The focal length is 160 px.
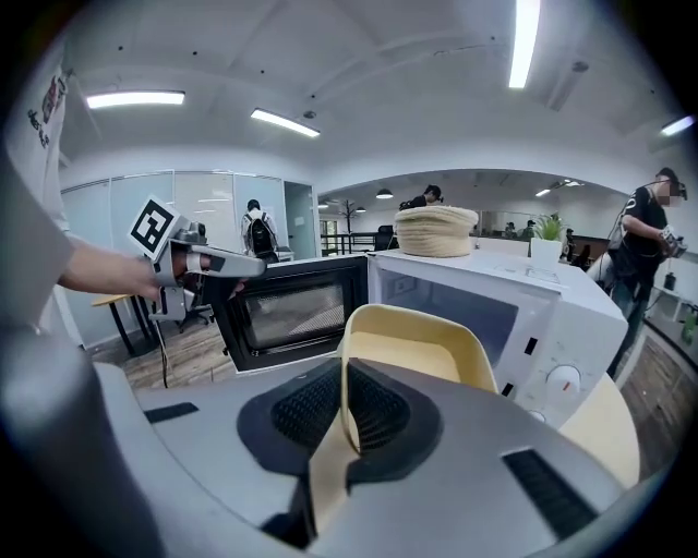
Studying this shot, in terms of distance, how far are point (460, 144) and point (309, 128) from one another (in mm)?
2581

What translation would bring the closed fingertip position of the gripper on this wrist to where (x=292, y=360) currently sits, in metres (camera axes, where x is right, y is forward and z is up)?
(-0.126, 0.266, -0.154)

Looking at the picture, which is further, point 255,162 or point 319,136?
point 319,136

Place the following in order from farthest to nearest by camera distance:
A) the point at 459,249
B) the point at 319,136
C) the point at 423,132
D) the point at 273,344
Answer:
the point at 319,136
the point at 423,132
the point at 273,344
the point at 459,249

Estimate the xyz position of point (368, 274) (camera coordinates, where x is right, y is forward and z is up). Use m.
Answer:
(0.051, 0.387, 0.006)

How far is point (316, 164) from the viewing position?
157.39 inches

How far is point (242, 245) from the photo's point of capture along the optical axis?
295.5 cm

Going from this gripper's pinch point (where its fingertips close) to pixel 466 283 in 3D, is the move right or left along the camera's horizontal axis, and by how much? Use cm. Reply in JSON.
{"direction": "right", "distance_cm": 17.5}

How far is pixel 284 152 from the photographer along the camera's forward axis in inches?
129.98

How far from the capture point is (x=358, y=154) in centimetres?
318.7

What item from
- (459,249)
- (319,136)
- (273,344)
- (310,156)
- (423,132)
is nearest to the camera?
(459,249)

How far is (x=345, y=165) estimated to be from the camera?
11.397ft

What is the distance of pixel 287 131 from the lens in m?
2.94

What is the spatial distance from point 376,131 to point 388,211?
7.241ft

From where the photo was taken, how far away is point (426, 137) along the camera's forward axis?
228.7 centimetres

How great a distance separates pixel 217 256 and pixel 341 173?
4.21 meters

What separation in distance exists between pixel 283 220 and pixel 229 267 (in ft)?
12.97

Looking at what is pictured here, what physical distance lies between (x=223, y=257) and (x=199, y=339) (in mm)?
2304

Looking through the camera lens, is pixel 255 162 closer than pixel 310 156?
Yes

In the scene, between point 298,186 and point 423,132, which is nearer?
point 423,132

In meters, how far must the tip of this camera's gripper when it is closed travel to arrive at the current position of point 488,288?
0.21

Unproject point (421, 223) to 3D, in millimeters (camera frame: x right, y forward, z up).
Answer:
(131, 267, 93)

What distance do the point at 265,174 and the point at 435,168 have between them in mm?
3447

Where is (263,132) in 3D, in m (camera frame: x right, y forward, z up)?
(-1.821, 2.691, 3.167)

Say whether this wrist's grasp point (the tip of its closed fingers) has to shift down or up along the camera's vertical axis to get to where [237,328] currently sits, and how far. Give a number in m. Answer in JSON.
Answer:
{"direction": "down", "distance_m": 0.059}

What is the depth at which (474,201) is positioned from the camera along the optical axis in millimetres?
2709

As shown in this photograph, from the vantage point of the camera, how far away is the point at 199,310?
2.09 meters
